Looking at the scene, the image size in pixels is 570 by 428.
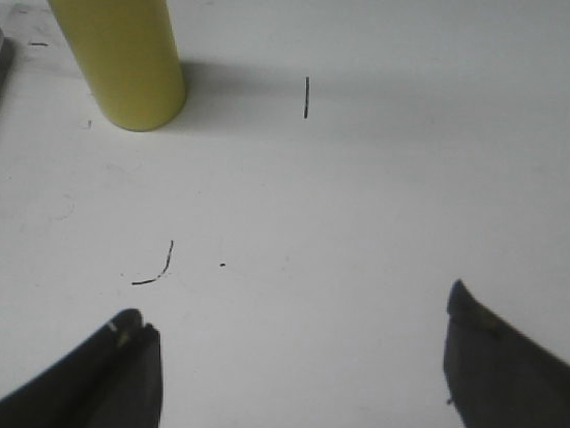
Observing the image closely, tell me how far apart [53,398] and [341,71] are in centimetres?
35.8

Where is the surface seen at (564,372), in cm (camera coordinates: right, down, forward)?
(4.4, 2.5, 8.2)

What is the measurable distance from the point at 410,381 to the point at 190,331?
0.133 meters

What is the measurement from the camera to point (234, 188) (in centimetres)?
35.1

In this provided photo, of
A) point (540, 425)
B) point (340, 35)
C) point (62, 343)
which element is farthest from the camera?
point (340, 35)

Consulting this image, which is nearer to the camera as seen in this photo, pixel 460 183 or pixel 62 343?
pixel 62 343

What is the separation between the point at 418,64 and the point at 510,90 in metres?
0.074

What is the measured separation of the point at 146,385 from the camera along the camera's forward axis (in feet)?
0.355

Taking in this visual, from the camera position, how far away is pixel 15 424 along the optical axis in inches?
2.81

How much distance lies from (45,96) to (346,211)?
234 millimetres

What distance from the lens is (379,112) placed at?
0.383 m

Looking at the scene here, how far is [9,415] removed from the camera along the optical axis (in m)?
0.074

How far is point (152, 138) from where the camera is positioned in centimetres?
36.4

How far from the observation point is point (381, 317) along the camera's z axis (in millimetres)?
317

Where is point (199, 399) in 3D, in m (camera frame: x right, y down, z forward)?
(-0.049, 0.105, 0.294)

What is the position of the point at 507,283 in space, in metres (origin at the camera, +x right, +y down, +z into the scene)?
(0.143, 0.045, 0.329)

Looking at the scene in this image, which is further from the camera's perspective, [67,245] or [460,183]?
[460,183]

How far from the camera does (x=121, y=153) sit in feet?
1.174

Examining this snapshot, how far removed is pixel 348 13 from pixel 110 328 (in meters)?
0.384

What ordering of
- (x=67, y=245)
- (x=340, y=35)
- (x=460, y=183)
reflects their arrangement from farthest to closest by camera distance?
(x=340, y=35) > (x=460, y=183) > (x=67, y=245)

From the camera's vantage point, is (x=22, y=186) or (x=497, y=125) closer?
(x=22, y=186)

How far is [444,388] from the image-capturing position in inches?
11.87

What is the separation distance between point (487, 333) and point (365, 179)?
0.883 ft
